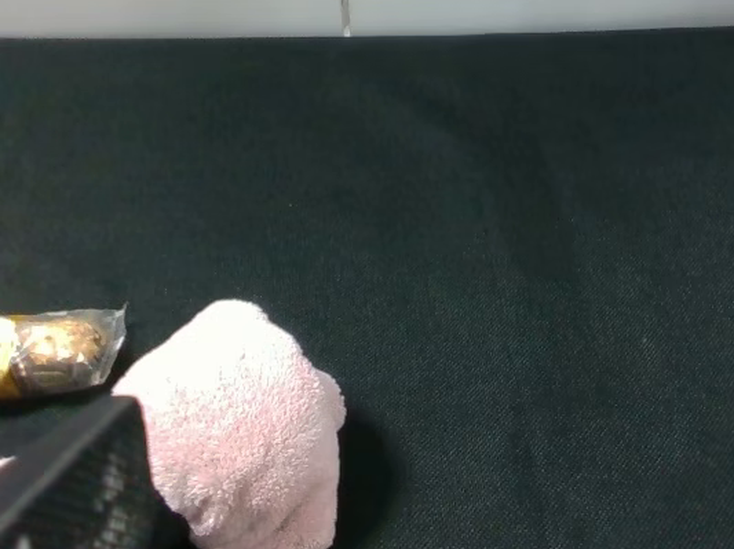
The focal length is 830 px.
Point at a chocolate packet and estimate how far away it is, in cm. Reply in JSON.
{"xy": [53, 352], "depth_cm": 42.3}
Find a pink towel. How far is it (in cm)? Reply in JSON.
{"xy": [243, 418], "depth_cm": 34.8}
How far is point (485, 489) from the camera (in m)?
0.404
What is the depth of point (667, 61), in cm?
65.1
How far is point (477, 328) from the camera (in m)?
0.470
